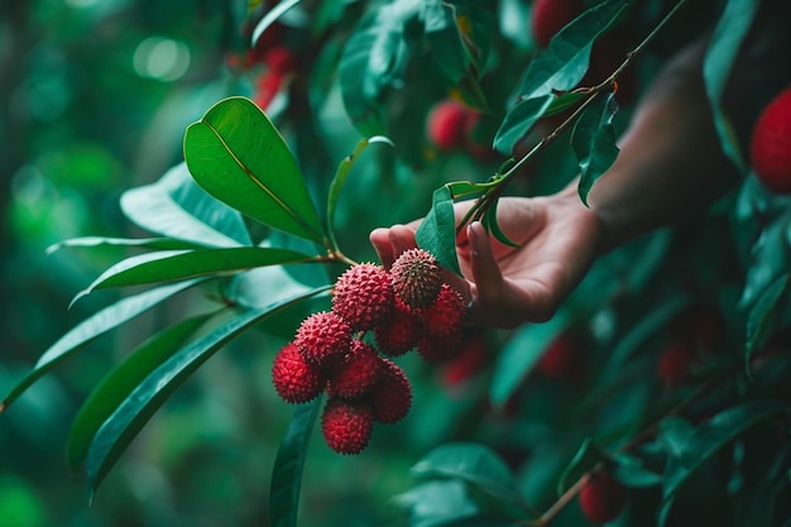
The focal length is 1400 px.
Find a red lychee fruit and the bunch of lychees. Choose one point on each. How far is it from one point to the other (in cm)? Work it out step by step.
Red lychee fruit: pixel (363, 296), depth ~ 71.2 cm
Bunch of lychees: pixel (370, 346), depth ~ 74.4 cm
Gap across the image ~ 2.8 cm
Depth gap = 74.4 - 71.2 = 3.2 cm
Total distance = sqrt(gap across the image**2 + depth gap**2) = sqrt(2.8**2 + 3.2**2) = 4.3 cm
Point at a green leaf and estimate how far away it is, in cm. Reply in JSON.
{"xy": [191, 264], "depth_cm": 77.6}
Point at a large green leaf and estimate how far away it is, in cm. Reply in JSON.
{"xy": [164, 387], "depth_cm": 77.2}
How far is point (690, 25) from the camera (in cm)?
104.6
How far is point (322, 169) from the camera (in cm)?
114.1
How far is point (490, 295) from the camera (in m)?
0.748
